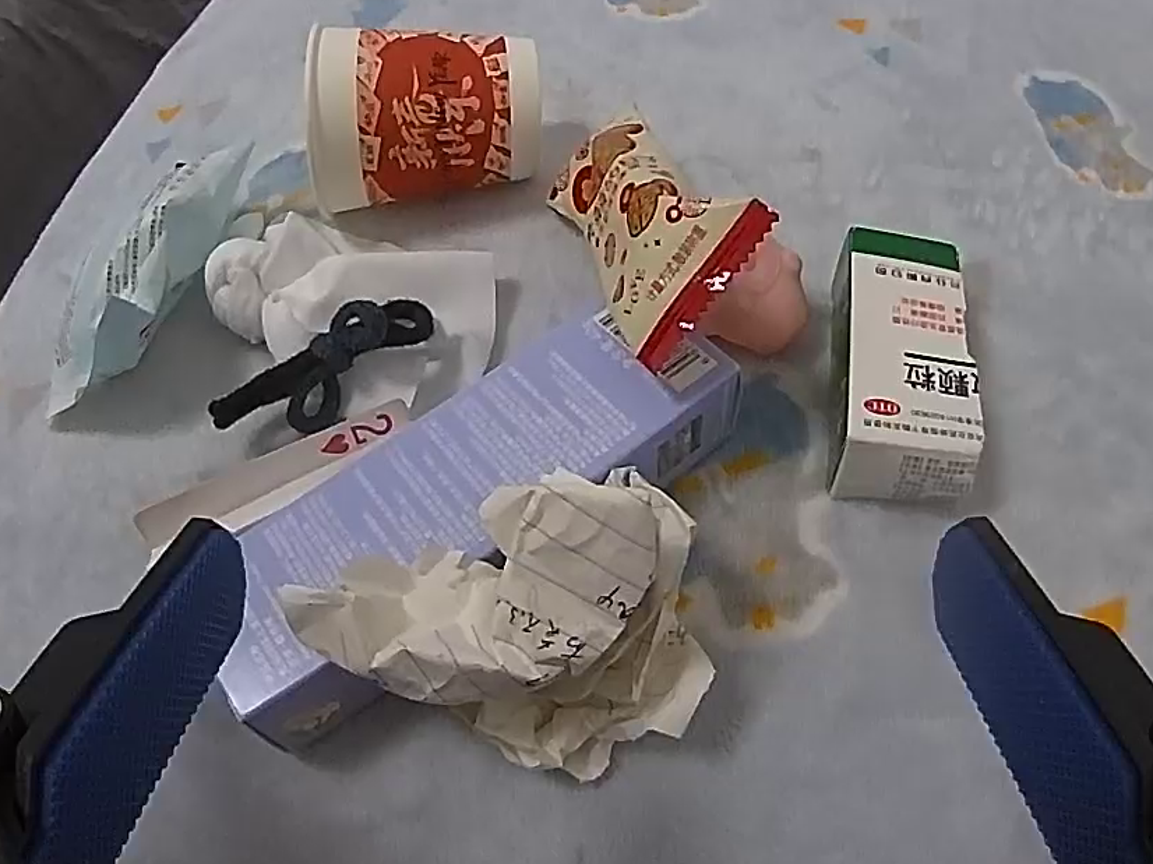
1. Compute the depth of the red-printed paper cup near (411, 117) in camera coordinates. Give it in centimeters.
28.1 cm
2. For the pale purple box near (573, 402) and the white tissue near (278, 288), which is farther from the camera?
the white tissue
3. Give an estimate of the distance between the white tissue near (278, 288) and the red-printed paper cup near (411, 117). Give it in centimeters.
7.2 cm
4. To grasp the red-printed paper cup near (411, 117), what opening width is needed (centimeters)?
8.0 cm
